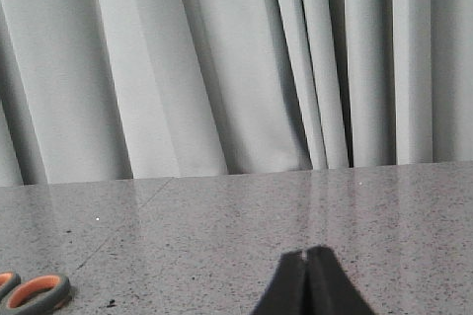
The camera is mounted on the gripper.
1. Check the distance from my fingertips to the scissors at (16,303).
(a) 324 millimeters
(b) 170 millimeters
a
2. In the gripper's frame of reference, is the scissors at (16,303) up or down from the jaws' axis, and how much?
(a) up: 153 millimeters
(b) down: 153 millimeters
b
